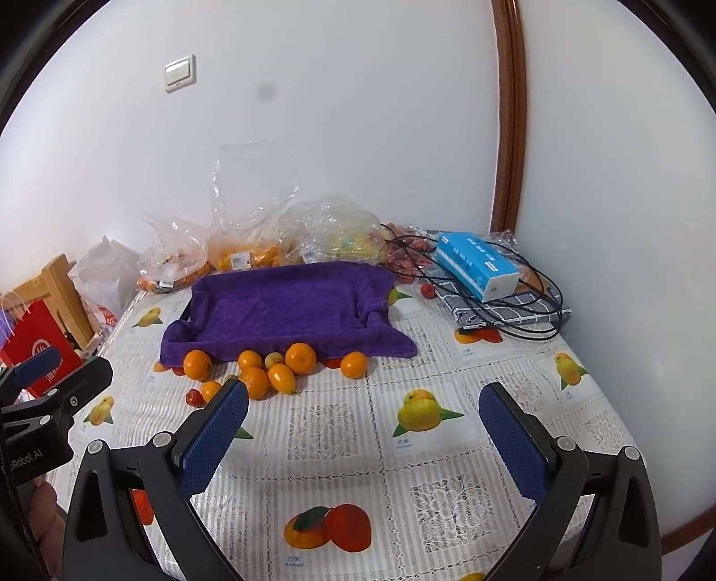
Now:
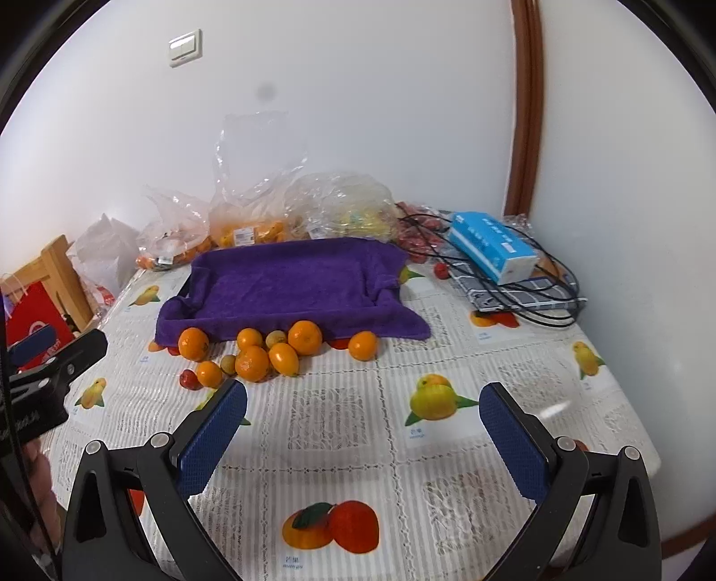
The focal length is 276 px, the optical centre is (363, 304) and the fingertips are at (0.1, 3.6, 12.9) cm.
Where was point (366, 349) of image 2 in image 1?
[356, 368]
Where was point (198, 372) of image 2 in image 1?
[202, 392]
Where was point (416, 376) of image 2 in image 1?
[403, 392]
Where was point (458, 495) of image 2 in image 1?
[442, 498]
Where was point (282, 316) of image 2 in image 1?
[279, 339]
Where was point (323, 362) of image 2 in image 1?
[318, 380]
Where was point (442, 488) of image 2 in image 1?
[428, 492]
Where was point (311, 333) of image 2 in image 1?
[306, 354]
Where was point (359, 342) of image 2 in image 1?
[350, 361]
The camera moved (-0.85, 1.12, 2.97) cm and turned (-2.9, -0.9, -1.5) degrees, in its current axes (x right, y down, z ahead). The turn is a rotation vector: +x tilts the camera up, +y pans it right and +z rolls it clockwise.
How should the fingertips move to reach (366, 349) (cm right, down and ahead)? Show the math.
Same point in image 1: (356, 368)
Lens distortion: small
Without the rotation = (356, 368) rotated by (2.9, 0.9, 1.5) degrees = (359, 353)
Shift in x = 359 - 366 = -7 px, too small to triangulate
Depth by eye: about 31.4 cm
Right of the camera = (x - centre x) * depth / focal length = (366 - 363) * 31.4 / 276 = 0.3 cm
Down from the camera = (y - centre y) * depth / focal length = (349 - 304) * 31.4 / 276 = 5.1 cm
Offset = (right, down, depth) - fingertips = (0.3, 5.1, 31.4) - (0.1, 3.6, 12.9) = (0.2, 1.5, 18.5) cm
Between the fingers? no
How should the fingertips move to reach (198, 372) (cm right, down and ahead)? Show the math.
Same point in image 1: (202, 392)
Lens distortion: too large to triangulate
Depth by eye: about 27.8 cm
Right of the camera: about -19.7 cm
Down from the camera: about 8.2 cm
Offset = (right, down, depth) - fingertips = (-19.7, 8.2, 27.8) - (0.1, 3.6, 12.9) = (-19.8, 4.6, 14.9) cm
Between the fingers? no
